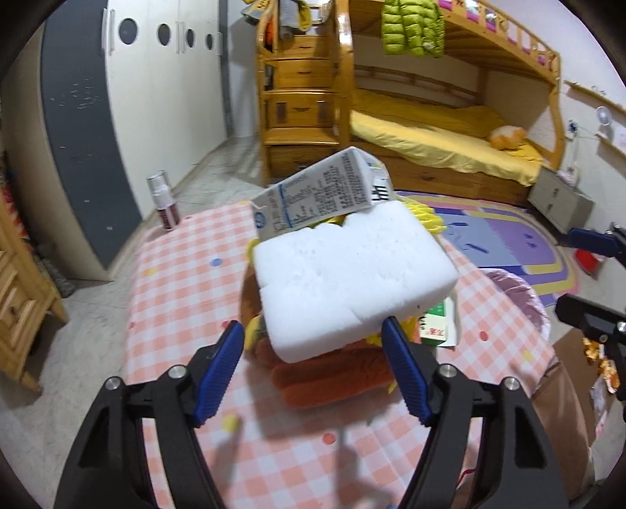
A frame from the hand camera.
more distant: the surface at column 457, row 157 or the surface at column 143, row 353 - The surface at column 457, row 157.
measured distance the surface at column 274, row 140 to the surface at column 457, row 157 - 1.09m.
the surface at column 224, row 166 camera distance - 1.68m.
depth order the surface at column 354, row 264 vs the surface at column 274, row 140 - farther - The surface at column 274, row 140.
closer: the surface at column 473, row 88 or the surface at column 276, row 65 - The surface at column 276, row 65.
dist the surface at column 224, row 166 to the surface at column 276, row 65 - 0.90m.
